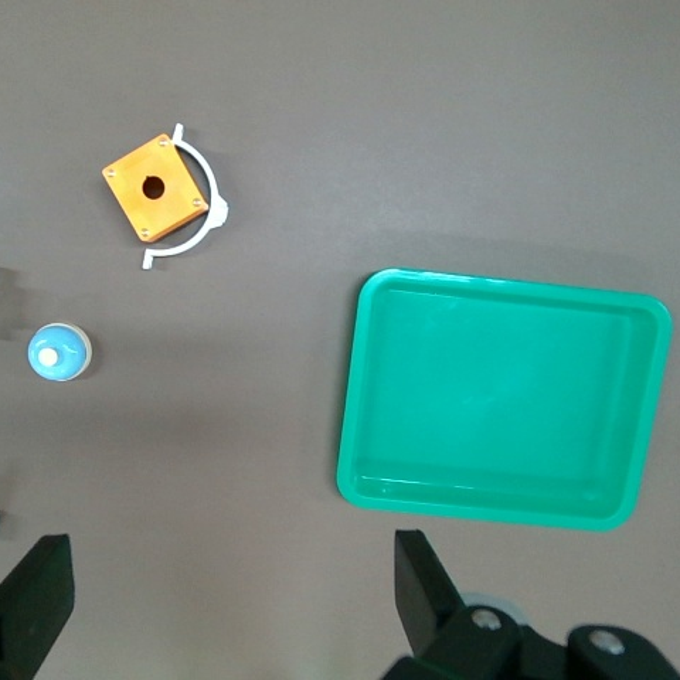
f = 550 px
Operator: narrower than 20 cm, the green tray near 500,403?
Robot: no
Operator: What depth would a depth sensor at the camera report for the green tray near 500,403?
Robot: 60.9 cm
